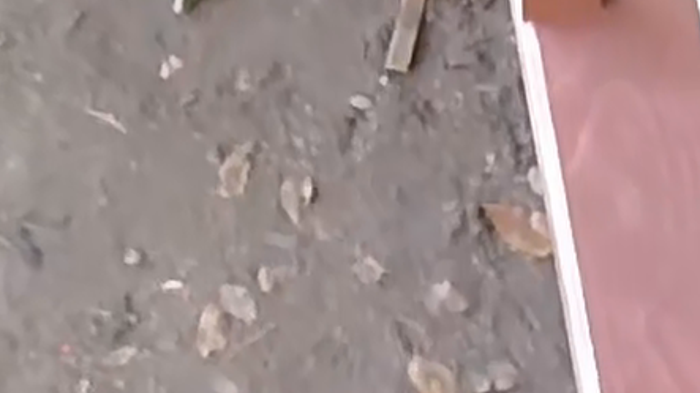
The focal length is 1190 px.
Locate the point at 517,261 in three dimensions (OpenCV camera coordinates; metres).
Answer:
(0.198, 0.077, 1.400)

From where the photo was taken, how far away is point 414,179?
4.746 ft

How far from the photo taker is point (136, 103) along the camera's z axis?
151.4 centimetres

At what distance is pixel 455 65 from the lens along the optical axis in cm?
149.5

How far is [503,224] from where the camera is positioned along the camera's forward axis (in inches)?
55.80

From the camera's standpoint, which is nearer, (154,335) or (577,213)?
(577,213)

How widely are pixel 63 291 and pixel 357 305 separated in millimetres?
357

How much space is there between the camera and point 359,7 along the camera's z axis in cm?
151.7

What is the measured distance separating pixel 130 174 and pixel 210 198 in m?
0.105

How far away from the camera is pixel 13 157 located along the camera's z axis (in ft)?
4.941

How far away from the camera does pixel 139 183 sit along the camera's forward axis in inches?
58.42

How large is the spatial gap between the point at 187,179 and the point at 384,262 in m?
0.273

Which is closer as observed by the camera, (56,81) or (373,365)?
(373,365)

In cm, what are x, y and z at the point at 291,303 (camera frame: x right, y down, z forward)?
(-6.9, 12.7, 142.6)

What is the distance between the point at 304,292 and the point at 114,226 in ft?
0.817

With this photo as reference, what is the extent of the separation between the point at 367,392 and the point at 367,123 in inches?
13.10

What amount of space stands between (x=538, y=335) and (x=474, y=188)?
0.638 feet

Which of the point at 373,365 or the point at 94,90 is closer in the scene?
the point at 373,365

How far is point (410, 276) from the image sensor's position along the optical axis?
1.402m

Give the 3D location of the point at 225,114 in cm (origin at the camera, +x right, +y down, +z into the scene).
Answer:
(-15.6, -10.4, 150.5)

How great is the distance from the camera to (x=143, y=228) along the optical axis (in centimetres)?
146.8
